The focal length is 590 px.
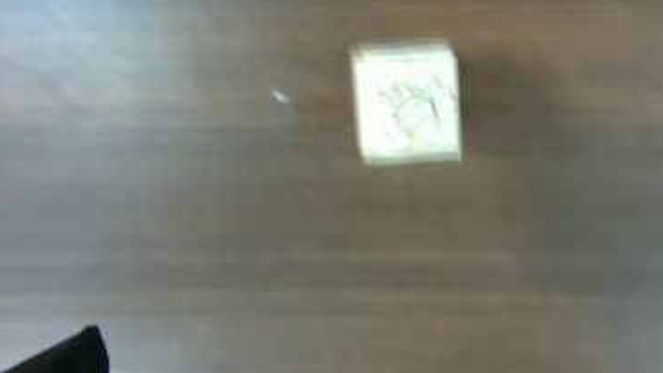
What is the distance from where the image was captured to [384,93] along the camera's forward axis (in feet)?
0.563

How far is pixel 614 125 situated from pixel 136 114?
214 mm

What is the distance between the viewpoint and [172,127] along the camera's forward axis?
0.271 m

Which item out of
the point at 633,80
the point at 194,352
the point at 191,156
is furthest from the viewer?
the point at 194,352

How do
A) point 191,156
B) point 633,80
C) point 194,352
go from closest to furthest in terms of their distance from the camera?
point 633,80
point 191,156
point 194,352

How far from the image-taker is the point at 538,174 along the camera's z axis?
0.843 feet

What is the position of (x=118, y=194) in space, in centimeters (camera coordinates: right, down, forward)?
(-9.6, 0.3, 28.2)

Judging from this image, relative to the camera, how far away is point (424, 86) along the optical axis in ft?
0.556

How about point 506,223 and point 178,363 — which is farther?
point 178,363

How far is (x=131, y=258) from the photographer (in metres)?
0.288

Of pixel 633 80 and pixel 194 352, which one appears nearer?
pixel 633 80

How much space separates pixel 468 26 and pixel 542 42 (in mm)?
33

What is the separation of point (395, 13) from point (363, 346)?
0.156 meters

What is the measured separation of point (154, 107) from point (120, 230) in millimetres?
61

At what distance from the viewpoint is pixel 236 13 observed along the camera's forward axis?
257mm

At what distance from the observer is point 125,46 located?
0.872ft

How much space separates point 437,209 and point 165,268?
13.0 cm

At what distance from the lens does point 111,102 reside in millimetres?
272

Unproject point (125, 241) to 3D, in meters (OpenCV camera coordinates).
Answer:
(-0.094, 0.025, 0.286)

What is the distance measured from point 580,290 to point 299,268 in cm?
13.2

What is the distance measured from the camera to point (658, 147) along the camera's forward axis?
0.813 ft

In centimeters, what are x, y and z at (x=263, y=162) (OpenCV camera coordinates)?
(-3.0, -1.1, 27.0)

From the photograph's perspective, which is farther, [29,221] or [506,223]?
[29,221]
